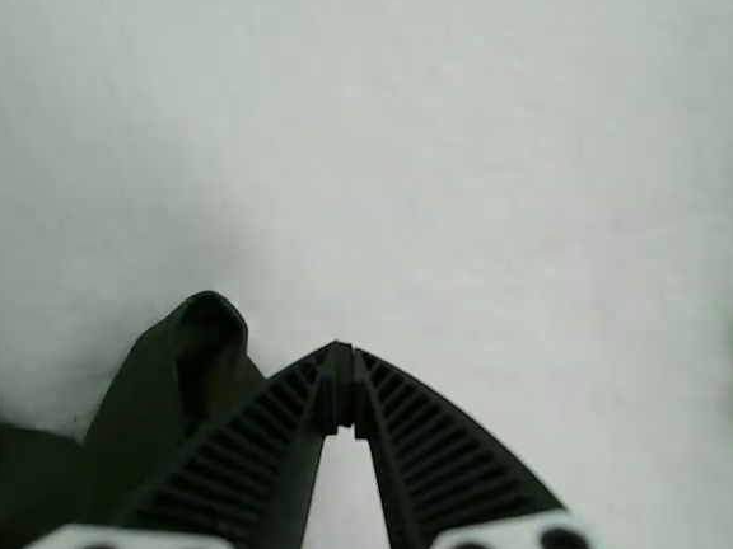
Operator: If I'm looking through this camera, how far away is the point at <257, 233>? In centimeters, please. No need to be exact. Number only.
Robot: 16
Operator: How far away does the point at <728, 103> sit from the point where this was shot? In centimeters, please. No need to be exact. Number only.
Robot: 15
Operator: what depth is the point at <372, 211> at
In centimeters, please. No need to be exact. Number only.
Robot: 16
